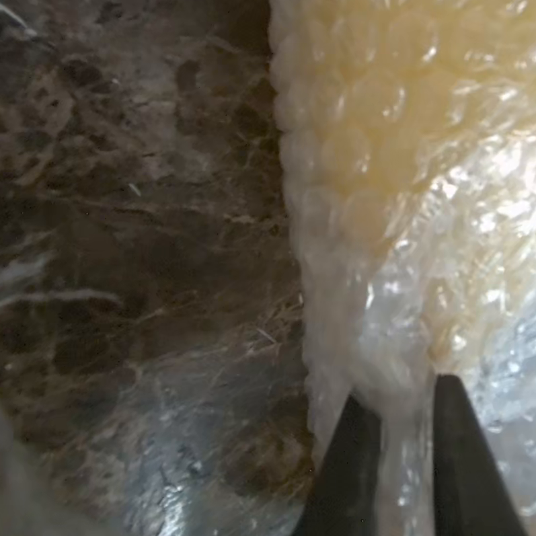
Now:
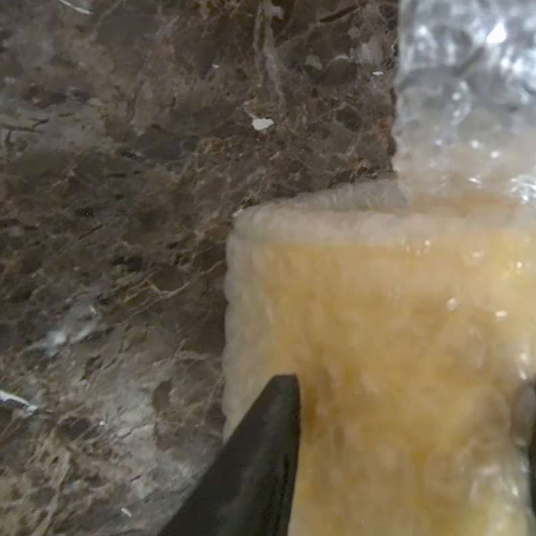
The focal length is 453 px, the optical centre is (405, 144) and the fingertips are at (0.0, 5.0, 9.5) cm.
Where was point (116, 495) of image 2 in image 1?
[125, 166]
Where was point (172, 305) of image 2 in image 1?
out of view
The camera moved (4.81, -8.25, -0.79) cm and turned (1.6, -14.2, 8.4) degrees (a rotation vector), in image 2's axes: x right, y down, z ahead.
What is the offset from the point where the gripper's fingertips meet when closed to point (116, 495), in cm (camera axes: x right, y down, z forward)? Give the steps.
In image 1: (125, 166)
Lens distortion: small
Corrected for the turn = (125, 166) rotated by (-1.6, 14.2, -8.4) degrees = (267, 204)
Shift in y = 204 - 495 = -291 px
Pixels from centre = 204 - 144 = 60 px
Depth = (focal length * move down - pixels from centre * move ahead) / shift = (453 * (-8.25) - 60 * (-0.79)) / (-291) = (-3737.25 - (-47.4)) / (-291) = -3689.85 / (-291) = 12.7 cm
Right of the camera ≈ -8.1 cm
Down from the camera ≈ 9.3 cm
From the fingertips = (right, down, depth) - fingertips = (-8.1, 9.3, 12.7) - (0.0, 5.0, 9.5) = (-8.1, 4.3, 3.2) cm
Between the fingers? no
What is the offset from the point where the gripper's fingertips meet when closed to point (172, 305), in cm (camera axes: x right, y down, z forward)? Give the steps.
In image 1: out of view, so can't triangulate
Depth ≈ 14.8 cm
Right of the camera ≈ -7.6 cm
Down from the camera ≈ 4.9 cm
From the fingertips = (right, down, depth) - fingertips = (-7.6, 4.9, 14.8) - (0.0, 5.0, 9.5) = (-7.6, -0.1, 5.3) cm
Between the fingers? no
